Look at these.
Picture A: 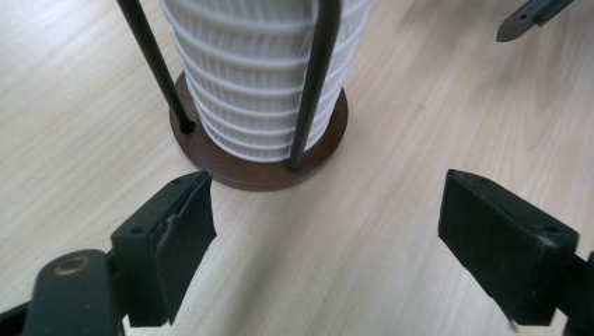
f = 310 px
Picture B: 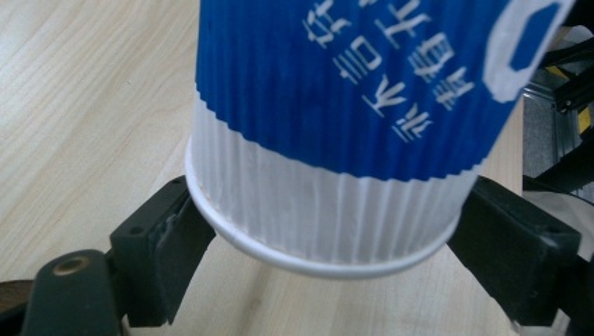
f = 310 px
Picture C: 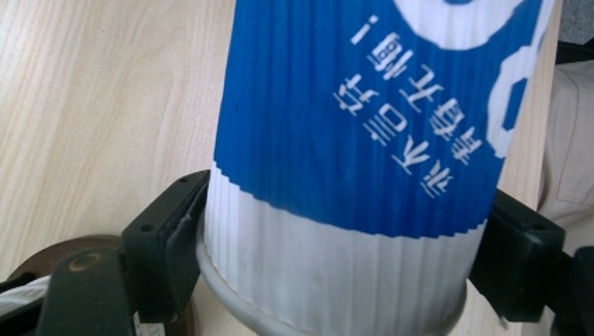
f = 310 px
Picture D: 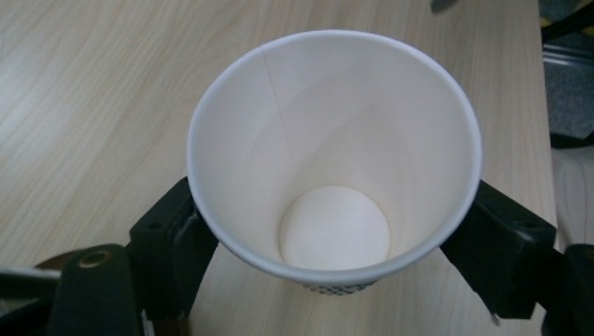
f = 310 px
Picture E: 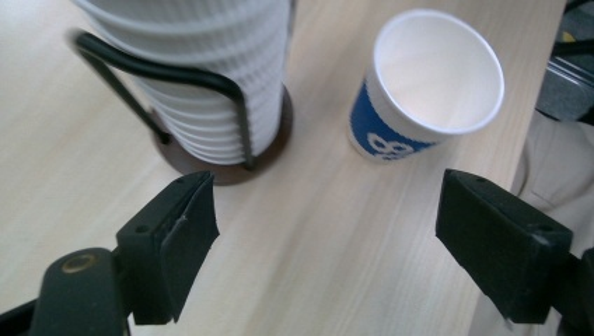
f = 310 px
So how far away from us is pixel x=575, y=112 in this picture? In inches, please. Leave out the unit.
46.6

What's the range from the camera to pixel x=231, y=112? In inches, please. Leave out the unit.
5.6

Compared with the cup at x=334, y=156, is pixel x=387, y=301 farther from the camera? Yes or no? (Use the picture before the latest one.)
yes

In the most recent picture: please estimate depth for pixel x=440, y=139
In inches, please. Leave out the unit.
6.7

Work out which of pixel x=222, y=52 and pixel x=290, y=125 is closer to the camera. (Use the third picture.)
pixel x=290, y=125

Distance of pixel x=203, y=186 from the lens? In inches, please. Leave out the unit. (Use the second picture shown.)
2.7

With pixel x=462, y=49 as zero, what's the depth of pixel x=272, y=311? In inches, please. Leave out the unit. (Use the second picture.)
4.7

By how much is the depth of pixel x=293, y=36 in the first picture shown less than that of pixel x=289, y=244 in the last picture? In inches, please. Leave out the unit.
5.1

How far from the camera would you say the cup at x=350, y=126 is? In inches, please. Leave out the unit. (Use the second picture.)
1.9

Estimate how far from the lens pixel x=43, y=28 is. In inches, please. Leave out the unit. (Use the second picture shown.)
8.1

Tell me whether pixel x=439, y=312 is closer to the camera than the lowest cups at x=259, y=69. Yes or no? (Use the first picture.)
no

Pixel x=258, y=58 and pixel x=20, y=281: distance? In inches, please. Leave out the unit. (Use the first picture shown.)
6.0

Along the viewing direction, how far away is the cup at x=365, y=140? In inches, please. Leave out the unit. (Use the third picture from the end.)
1.8

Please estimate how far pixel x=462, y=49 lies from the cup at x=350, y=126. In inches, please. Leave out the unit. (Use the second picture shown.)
0.7

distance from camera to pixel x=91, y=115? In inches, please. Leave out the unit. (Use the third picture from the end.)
7.1

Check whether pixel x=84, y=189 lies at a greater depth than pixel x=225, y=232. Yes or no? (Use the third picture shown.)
yes

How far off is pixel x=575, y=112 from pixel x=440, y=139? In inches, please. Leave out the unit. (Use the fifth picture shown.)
56.9

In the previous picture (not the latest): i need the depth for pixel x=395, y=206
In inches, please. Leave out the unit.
4.6

